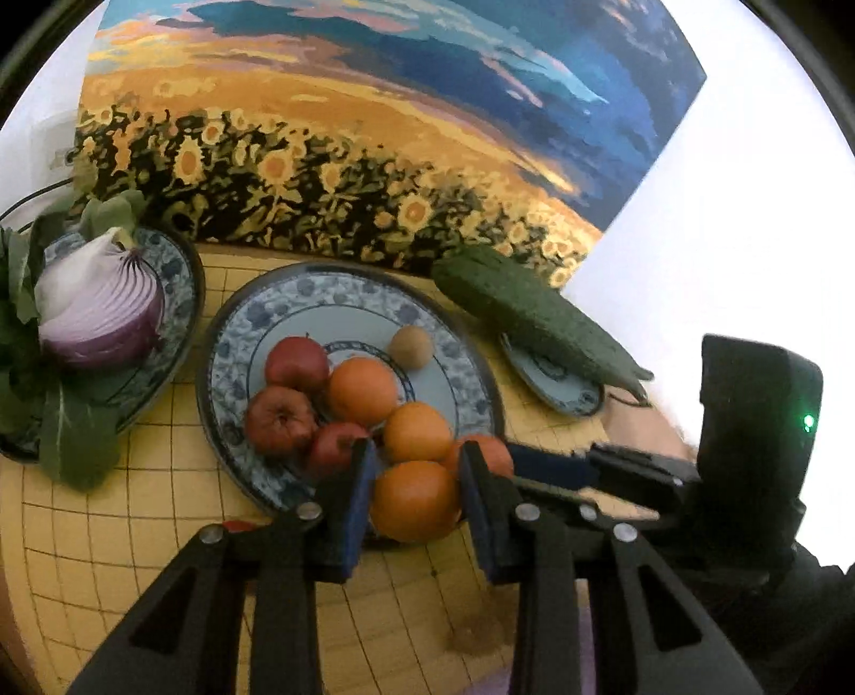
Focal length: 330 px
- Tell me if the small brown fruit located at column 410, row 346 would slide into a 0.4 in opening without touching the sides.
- no
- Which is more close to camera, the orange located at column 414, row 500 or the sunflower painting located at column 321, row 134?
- the orange
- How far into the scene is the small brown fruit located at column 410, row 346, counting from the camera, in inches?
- 7.6 in
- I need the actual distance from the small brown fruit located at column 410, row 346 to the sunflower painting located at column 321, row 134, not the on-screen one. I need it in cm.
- 15.1 cm
